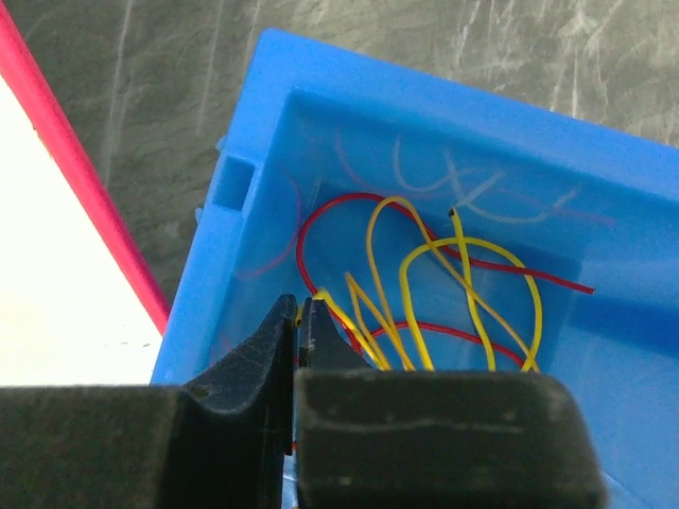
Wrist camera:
[request] checking depth order, the spot at (186, 478) or the blue bin at (669, 350) nearer the camera? Answer in JSON.
[reply] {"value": "spot at (186, 478)"}
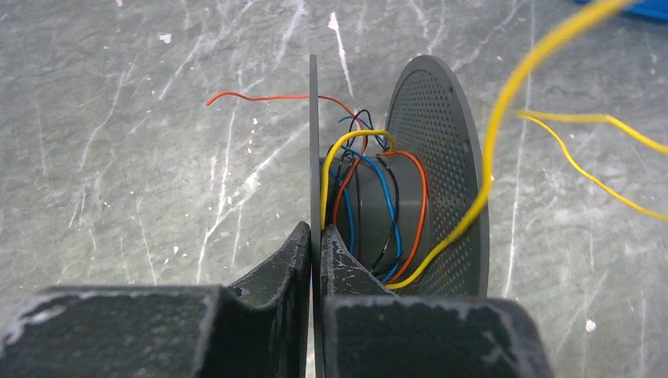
[request] checking depth order, the spot at (197, 136) or the spool at (441, 157) nearer the camera? Answer in JSON.
[reply] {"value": "spool at (441, 157)"}
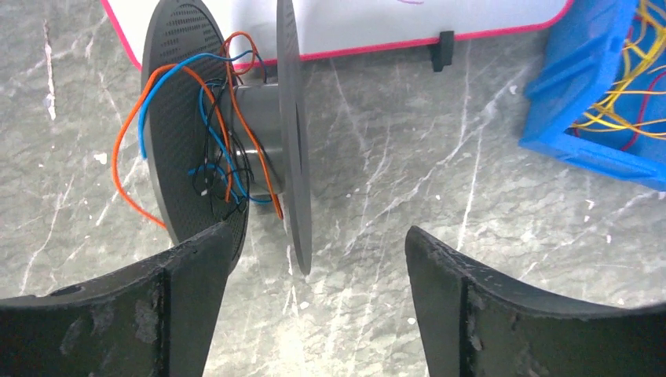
[request] checking depth order, the black spool at (263, 126) or the spot at (239, 354) nearer the camera? Answer in JSON.
[reply] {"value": "black spool at (263, 126)"}
